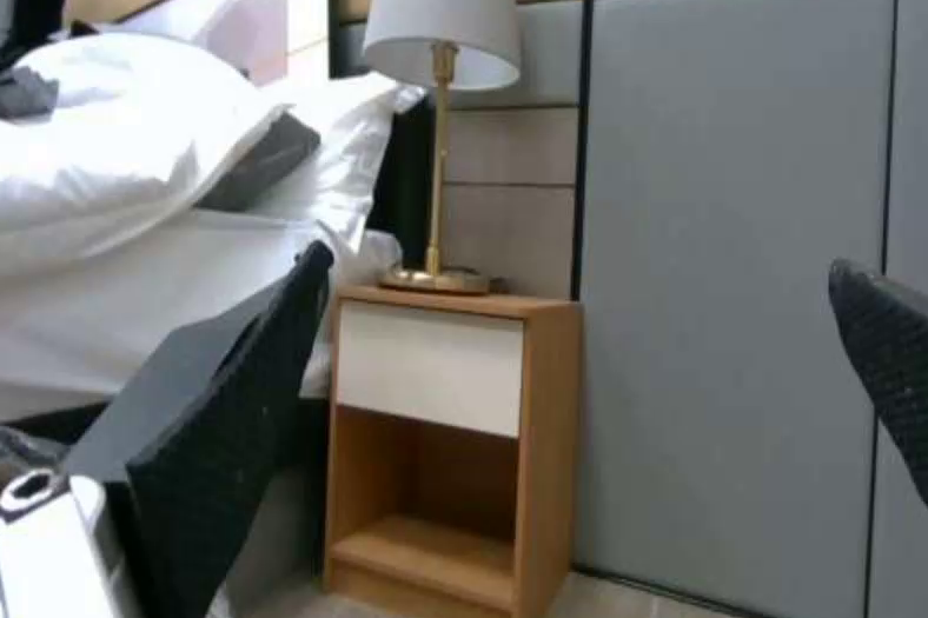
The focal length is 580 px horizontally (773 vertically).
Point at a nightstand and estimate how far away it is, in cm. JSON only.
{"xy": [456, 389], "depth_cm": 95.4}
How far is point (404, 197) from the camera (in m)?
1.323
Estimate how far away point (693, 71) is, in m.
1.116
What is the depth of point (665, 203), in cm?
114.4
